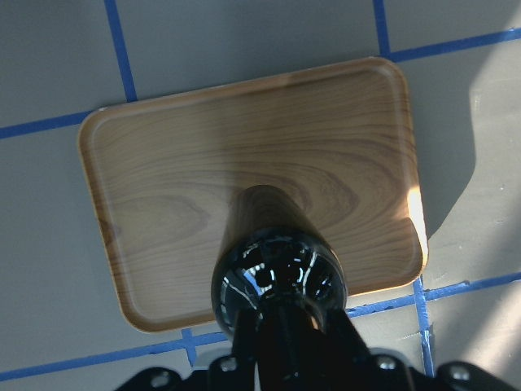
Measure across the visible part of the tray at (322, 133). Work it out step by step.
Actual size ≈ 31.5 cm
Edges: (99, 226), (416, 165)
Size in the image = √((416 - 99)² + (226 - 165)²) = 323 px
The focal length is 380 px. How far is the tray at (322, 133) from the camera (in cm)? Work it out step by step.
Depth = focal length × actual size / size in the image = 380 × 31.5 / 323 = 37.1 cm
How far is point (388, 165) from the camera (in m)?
0.37
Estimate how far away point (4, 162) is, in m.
0.36
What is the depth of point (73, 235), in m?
0.37
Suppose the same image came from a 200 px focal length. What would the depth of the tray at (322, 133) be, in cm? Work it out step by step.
Depth = focal length × actual size / size in the image = 200 × 31.5 / 323 = 19.5 cm
